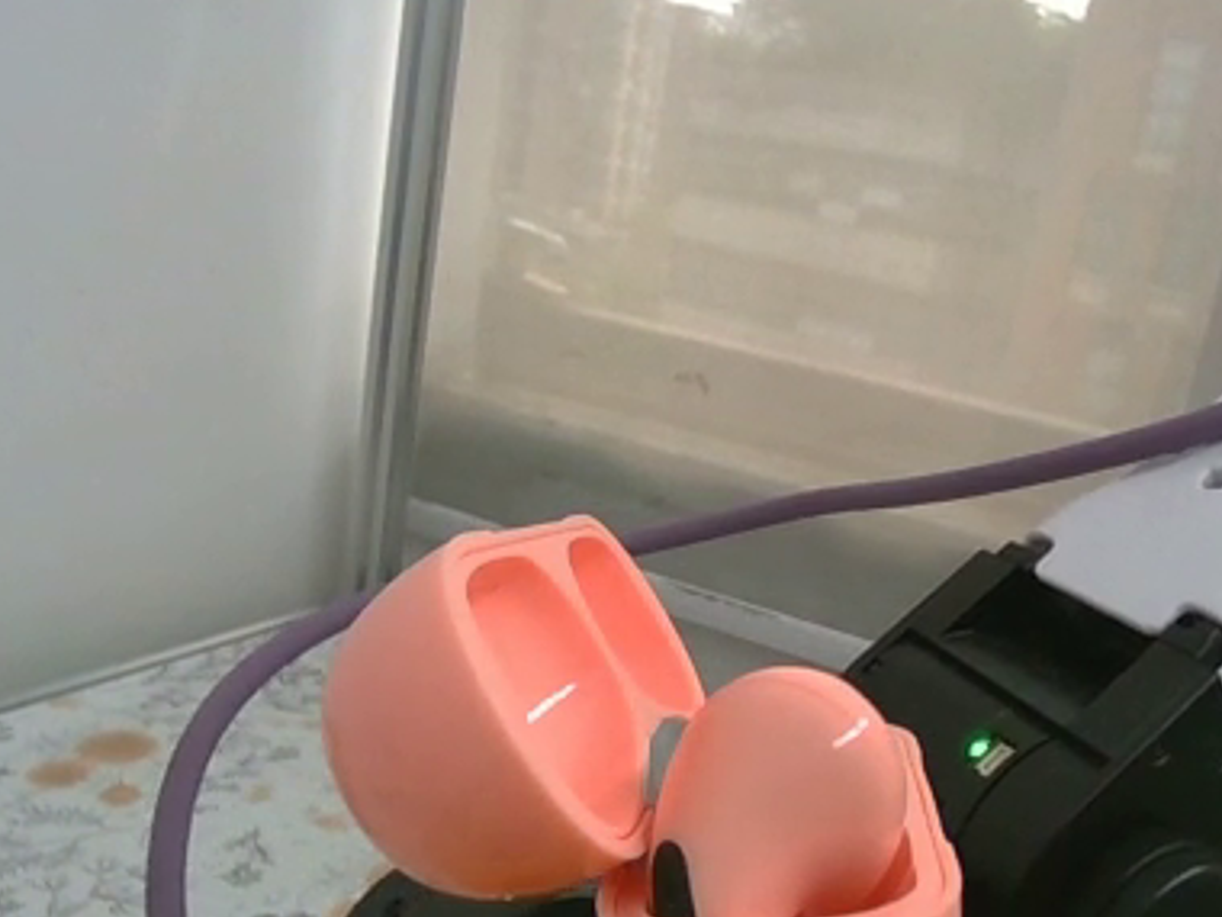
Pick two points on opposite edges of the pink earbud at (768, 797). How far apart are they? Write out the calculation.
Physical size: about 1.4 cm
Endpoints: (660, 797), (905, 797)
Apparent size = 905 - 660 = 245 px
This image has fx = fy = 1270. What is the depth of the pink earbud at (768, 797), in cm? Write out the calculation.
Depth = focal length * physical size / apparent size = 1270 * 1.4 / 245 = 7.3 cm
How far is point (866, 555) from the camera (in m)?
0.904
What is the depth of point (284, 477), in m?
0.942
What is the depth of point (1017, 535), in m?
0.857
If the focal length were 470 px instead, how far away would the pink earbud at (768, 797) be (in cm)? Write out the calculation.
Depth = focal length * physical size / apparent size = 470 * 1.4 / 245 = 2.7 cm
